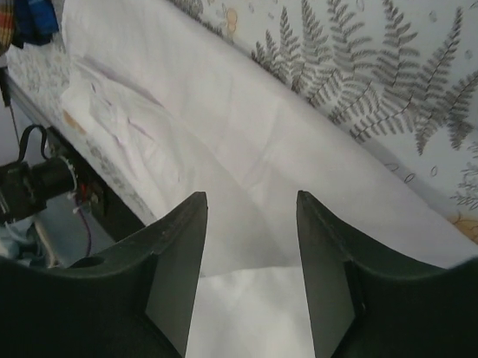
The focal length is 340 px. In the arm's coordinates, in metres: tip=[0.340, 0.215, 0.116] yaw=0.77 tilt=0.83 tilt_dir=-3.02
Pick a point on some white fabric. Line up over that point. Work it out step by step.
White fabric: pixel (176, 107)
Going straight down, the gripper lands at: (355, 136)
Gap right in the image ≈ -0.173 m
Gap up in the image ≈ -0.009 m (measured parallel to the ground, though from here the point appears above the landing spot)
Image right, in the arm's axes = (cos(yaw), sin(yaw)) = (cos(0.77), sin(0.77)) = (0.718, 0.696)
Image up, in the arm's axes = (-sin(yaw), cos(yaw)) = (-0.696, 0.718)
Move = gap right × image right + gap up × image up = -0.173 × (0.718, 0.696) + (-0.009) × (-0.696, 0.718) = (-0.118, -0.127) m
Target = tip + move = (0.340, 0.215) + (-0.118, -0.127) = (0.222, 0.088) m
Distance to move = √((-0.118)² + (-0.127)²) = 0.173 m
Lined up before moving (within 0.02 m)? 0.173 ≥ 0.02, so no
